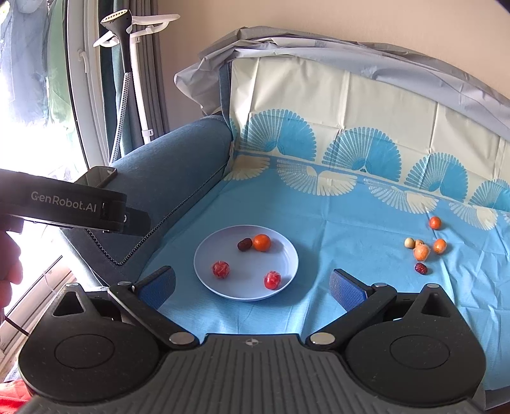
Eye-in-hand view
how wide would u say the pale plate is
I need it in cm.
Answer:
~19.3 cm.
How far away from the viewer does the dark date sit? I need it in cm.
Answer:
~48.0 cm.
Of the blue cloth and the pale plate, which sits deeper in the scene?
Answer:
The blue cloth.
